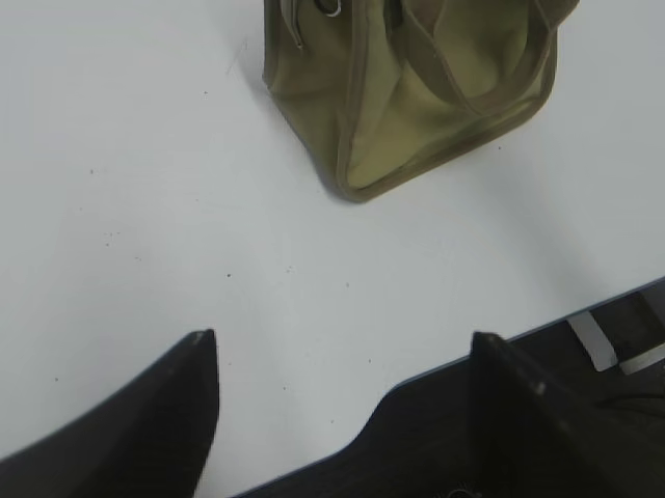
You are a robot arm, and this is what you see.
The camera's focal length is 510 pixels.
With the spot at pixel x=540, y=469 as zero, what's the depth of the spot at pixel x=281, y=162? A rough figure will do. roughly 0.34 m
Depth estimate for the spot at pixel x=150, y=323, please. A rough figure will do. roughly 0.35 m
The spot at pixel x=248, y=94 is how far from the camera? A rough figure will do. roughly 0.46 m
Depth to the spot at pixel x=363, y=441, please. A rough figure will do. roughly 0.32 m
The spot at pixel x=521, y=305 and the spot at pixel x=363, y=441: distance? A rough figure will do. roughly 0.15 m
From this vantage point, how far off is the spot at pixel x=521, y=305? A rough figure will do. roughly 0.38 m
